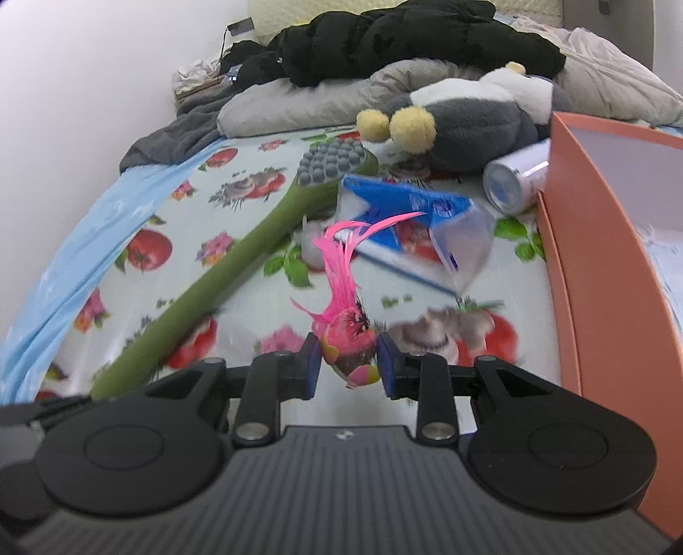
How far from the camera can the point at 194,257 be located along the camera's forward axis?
36.1 cm

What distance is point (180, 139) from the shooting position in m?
0.666

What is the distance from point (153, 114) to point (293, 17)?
963 millimetres

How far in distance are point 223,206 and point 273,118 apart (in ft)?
0.856

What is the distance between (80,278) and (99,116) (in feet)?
4.016

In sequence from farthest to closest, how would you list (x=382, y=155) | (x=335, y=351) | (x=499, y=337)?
(x=382, y=155) → (x=499, y=337) → (x=335, y=351)

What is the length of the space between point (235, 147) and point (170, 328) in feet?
1.391

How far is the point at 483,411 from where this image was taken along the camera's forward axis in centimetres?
7.9

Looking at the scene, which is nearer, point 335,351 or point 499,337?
point 335,351

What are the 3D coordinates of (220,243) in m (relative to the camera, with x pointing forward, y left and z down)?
(0.369, 0.155, -0.028)

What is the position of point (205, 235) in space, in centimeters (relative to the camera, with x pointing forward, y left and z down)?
(38.8, 18.5, -4.1)

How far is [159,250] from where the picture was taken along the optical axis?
1.216 ft

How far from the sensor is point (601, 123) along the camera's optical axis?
193 mm

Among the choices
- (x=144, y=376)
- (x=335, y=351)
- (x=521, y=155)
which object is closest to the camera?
(x=335, y=351)

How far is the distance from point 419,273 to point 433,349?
0.070 meters

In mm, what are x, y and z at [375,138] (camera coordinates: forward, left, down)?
(379, -37, -162)

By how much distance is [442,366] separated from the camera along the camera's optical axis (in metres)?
0.096

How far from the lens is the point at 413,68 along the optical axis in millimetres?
470

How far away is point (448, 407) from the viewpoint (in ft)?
0.232

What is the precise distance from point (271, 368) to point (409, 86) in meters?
0.547

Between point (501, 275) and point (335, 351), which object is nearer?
point (335, 351)

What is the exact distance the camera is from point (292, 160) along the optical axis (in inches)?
18.83

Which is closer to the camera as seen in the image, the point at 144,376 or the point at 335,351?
the point at 335,351
